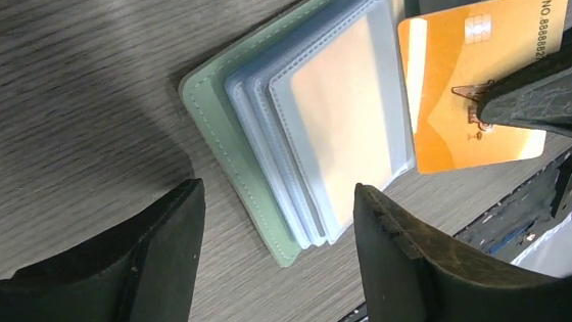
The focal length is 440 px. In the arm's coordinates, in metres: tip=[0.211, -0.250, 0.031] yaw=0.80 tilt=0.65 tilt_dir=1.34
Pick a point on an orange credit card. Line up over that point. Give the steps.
Orange credit card: pixel (465, 78)
Going straight down, the gripper lands at: (266, 181)
Error right in the image ≈ 0.080 m
Error up in the image ≈ 0.025 m
Image right, in the arm's axes = (cos(yaw), sin(yaw)) = (cos(0.80), sin(0.80)) = (0.697, 0.717)
Image up, in the arm's axes = (-sin(yaw), cos(yaw)) = (-0.717, 0.697)
Move = error right * image right + error up * image up = 0.080 * (0.697, 0.717) + 0.025 * (-0.717, 0.697) = (0.038, 0.075) m
Target = tip + move = (0.211, -0.250) + (0.038, 0.075) = (0.249, -0.175) m
Distance to move = sqrt(0.038^2 + 0.075^2) = 0.084 m
Lined up before moving (within 0.02 m)? 0.084 >= 0.02, so no
